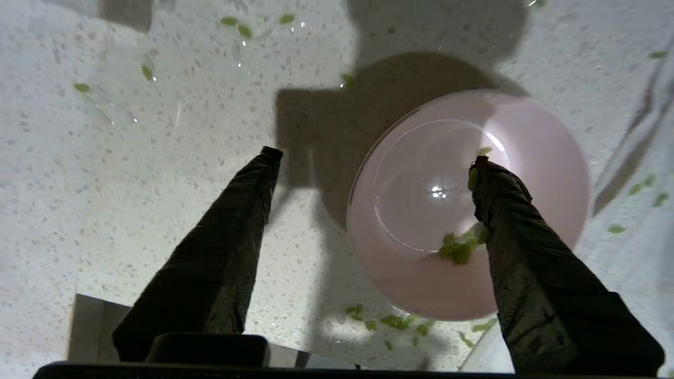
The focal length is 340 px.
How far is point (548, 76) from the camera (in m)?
0.200
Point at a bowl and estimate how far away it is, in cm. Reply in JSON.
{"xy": [410, 201], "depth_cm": 21.7}
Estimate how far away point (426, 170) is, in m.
0.211
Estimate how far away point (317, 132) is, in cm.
20.1
